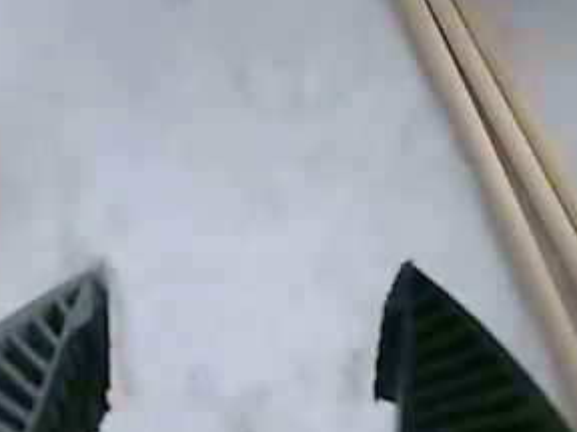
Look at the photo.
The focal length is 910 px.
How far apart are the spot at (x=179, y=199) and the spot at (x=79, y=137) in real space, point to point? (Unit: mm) Around 30 millimeters, point to point.
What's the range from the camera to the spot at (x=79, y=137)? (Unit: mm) It's 223 millimeters away.
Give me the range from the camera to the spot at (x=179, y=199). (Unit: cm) About 22.6 centimeters.
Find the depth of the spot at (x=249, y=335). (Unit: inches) Estimated at 9.0 inches.
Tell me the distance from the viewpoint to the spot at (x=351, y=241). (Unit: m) Around 0.230 meters.
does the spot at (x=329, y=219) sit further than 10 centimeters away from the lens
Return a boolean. True
